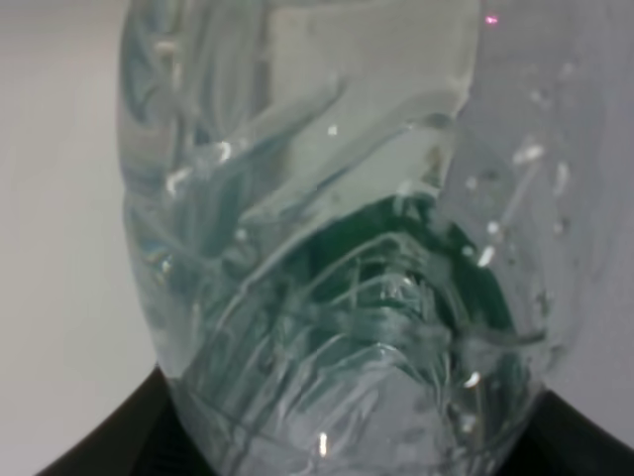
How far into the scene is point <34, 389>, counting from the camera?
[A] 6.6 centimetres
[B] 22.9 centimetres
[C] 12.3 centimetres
[B] 22.9 centimetres
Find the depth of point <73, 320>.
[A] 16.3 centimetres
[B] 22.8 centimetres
[B] 22.8 centimetres
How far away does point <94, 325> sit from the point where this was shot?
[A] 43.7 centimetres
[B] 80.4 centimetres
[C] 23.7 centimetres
[C] 23.7 centimetres
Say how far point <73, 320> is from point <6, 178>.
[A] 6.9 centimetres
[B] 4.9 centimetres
[A] 6.9 centimetres
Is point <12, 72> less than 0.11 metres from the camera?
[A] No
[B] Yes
[A] No
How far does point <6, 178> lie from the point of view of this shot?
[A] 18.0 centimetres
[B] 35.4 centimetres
[A] 18.0 centimetres
